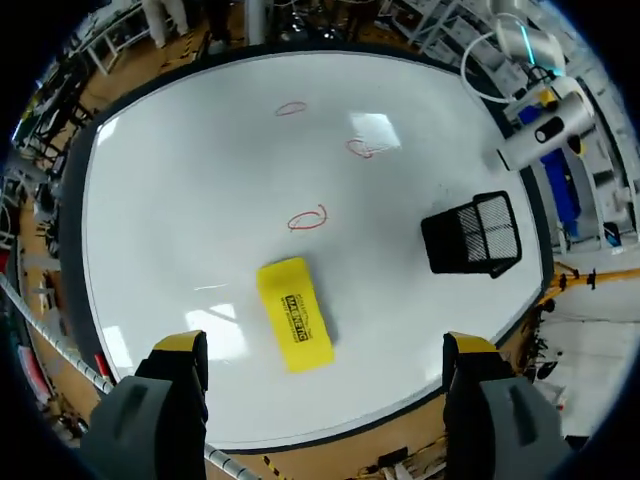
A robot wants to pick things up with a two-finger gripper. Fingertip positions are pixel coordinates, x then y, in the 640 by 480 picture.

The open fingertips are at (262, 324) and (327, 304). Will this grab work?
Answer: Yes

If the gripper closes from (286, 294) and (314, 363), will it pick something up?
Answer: No

